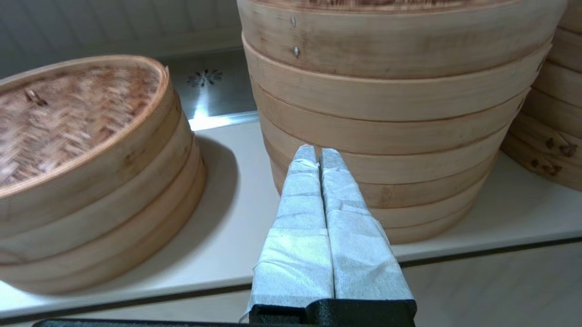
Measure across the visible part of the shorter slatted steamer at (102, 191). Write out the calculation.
Physical span ≈ 27.9 cm
Endpoints: (102, 56), (102, 281)
Apparent span = 281 - 56 = 225 px
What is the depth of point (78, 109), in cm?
30.4
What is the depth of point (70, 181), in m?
0.239
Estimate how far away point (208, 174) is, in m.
0.430
